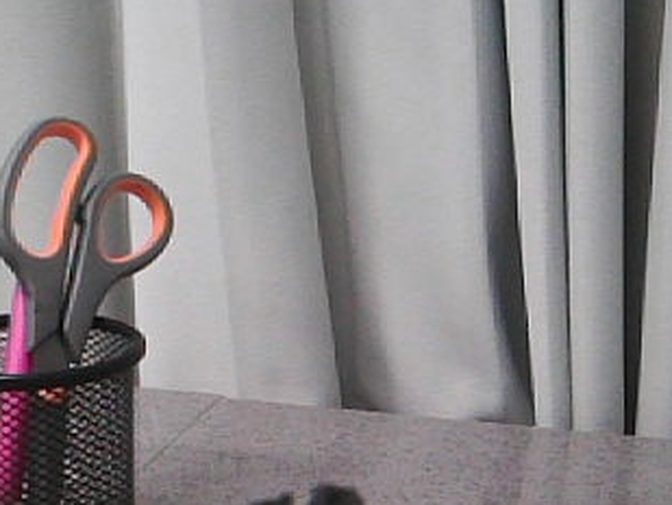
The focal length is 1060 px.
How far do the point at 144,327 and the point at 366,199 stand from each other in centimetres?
16.0

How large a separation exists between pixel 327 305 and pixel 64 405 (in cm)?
28.0

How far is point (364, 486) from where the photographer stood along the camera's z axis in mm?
517

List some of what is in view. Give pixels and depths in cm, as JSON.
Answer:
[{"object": "pen", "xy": [7, 440], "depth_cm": 37.6}, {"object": "scissors", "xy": [72, 231], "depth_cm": 44.5}]

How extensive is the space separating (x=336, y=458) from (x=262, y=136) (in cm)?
18.8

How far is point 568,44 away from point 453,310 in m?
0.167

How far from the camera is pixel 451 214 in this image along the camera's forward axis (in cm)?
62.9

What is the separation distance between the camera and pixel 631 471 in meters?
0.545

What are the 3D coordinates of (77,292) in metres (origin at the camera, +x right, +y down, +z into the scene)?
(-0.107, 0.017, 0.436)

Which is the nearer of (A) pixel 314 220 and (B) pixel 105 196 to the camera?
(B) pixel 105 196

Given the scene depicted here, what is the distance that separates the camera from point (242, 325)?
630 mm

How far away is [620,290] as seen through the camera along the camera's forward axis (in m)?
0.610

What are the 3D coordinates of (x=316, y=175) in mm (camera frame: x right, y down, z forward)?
(-12, -46, 638)

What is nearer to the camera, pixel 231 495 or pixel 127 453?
pixel 127 453

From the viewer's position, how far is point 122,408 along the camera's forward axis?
40.1 centimetres

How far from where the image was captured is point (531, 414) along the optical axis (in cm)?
64.5

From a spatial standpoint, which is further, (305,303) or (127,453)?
(305,303)

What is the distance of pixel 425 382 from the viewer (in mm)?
658
